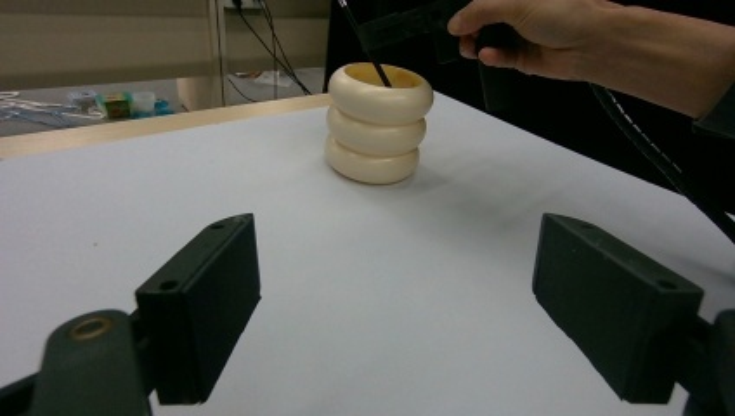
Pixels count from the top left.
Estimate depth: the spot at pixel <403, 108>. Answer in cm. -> It's about 33.6cm away.
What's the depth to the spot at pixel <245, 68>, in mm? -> Maybe 1688mm.
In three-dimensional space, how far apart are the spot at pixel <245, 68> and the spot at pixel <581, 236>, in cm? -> I'd say 182.6cm.
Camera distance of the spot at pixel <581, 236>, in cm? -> The camera is 8.5cm from the spot at pixel <581, 236>.
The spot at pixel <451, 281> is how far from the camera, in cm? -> 28.7cm.
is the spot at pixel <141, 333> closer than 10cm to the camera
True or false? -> True
